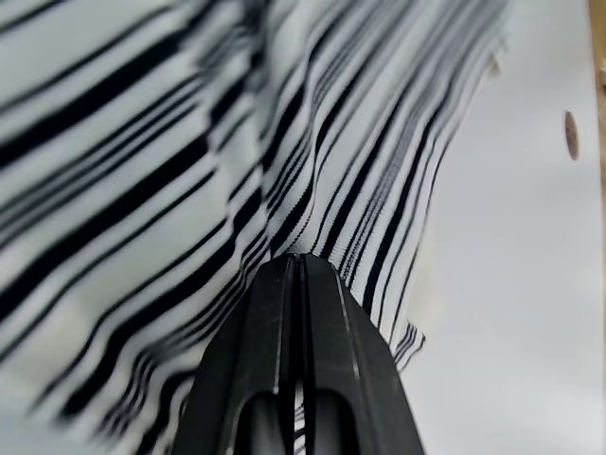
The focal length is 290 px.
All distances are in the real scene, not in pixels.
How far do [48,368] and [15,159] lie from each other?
5.0 cm

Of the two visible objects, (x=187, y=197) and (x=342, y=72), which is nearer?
(x=187, y=197)

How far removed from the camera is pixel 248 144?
0.083m

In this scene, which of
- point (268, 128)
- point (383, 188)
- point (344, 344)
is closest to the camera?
point (344, 344)

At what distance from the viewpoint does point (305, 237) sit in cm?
9.9

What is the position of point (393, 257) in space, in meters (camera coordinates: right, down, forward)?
(0.037, 0.006, 0.120)

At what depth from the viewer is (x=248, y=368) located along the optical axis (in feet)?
0.187

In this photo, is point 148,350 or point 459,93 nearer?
point 148,350

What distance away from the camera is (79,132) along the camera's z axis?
0.216 ft

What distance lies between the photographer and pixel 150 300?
7.4cm

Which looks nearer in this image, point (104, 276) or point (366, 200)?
point (104, 276)

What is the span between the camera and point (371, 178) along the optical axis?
0.117 metres

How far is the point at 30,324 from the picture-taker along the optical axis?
2.70 inches

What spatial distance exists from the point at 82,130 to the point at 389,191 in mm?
104

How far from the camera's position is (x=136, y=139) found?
0.067 m

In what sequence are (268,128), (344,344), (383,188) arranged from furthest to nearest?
(383,188), (268,128), (344,344)

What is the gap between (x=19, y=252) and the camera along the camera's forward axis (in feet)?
0.216

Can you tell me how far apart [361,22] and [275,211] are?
0.265ft

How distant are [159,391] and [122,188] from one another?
5.6cm

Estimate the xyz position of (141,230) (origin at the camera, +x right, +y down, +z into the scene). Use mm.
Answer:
(-40, -3, 70)

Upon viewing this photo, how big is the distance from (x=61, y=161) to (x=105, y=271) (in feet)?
0.089

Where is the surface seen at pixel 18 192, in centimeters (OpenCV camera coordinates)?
(-6.4, -1.1, 6.4)

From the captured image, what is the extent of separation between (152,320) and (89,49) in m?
0.066
